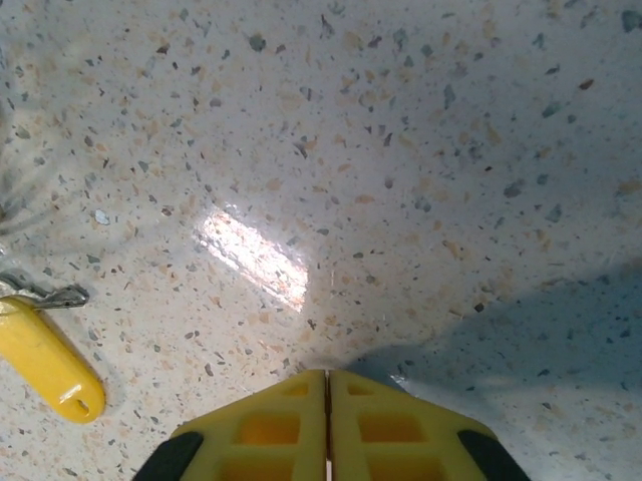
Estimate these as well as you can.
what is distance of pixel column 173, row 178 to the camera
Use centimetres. The camera is 9.8 centimeters from pixel column 173, row 178.
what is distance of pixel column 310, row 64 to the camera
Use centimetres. The camera is 8.3 centimeters from pixel column 310, row 64.
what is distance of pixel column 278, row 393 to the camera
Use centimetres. The camera is 7.8 centimeters from pixel column 278, row 393.
